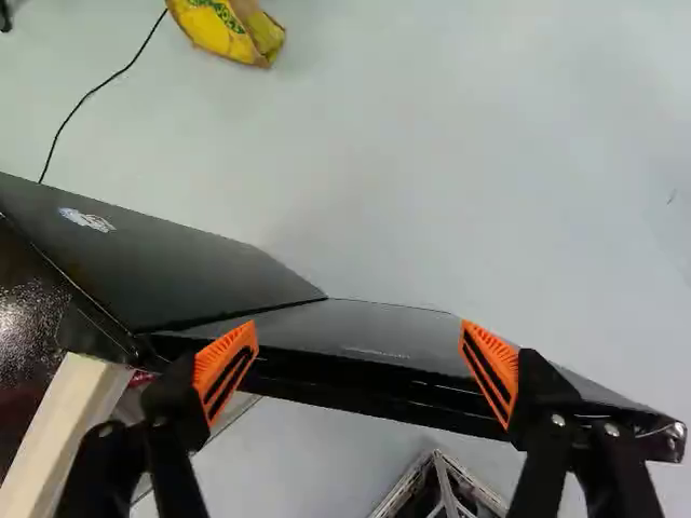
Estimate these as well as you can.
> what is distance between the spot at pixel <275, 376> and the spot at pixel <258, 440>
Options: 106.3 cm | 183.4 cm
106.3 cm
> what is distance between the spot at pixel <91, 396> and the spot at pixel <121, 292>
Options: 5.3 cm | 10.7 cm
10.7 cm
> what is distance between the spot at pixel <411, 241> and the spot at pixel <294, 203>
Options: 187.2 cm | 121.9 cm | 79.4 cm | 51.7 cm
51.7 cm
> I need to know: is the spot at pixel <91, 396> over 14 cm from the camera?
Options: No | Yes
Yes
